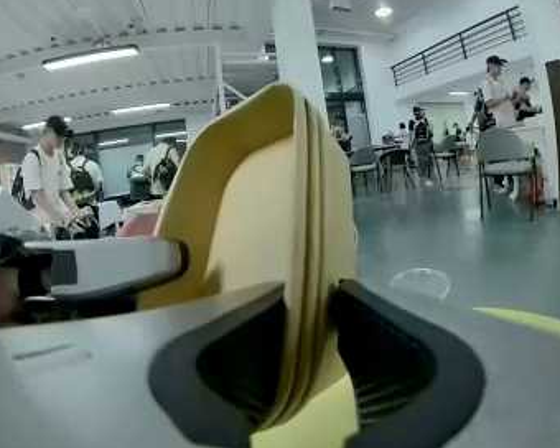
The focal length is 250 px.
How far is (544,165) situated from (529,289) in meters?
1.479

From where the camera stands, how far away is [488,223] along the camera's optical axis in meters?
1.713

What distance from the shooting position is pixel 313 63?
1477 millimetres

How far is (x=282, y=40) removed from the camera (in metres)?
1.436

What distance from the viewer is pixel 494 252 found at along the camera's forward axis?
4.329 ft

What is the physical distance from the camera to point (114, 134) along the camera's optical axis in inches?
165.31

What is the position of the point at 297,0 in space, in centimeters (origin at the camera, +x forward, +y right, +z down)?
(134.5, 6.4, -159.1)

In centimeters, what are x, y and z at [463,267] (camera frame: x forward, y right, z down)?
(134.1, 112.8, 33.2)

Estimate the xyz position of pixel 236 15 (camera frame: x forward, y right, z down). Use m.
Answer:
(2.317, -0.626, -2.403)

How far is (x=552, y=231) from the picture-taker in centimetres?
117.3

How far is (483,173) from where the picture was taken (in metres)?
1.716

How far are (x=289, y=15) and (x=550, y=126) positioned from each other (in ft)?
7.646

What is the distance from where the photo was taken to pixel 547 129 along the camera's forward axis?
124.9cm

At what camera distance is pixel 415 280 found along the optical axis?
41.3cm
